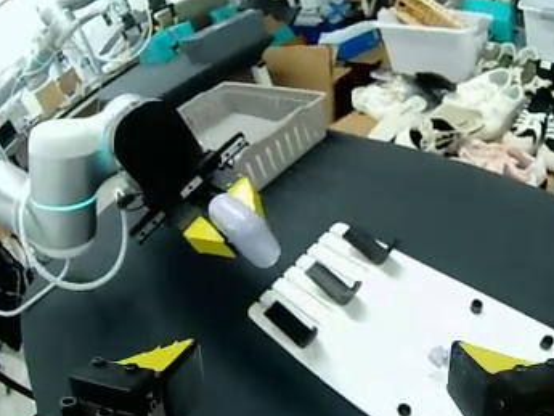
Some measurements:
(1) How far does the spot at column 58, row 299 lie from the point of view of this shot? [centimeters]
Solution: 53.0 cm.
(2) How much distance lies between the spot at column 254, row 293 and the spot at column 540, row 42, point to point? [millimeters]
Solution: 1369 mm.
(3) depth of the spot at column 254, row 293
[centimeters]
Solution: 39.2 cm.
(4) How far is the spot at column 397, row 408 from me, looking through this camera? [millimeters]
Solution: 229 mm.
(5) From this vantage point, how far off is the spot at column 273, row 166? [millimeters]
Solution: 537 mm.
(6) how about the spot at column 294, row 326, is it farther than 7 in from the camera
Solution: Yes.
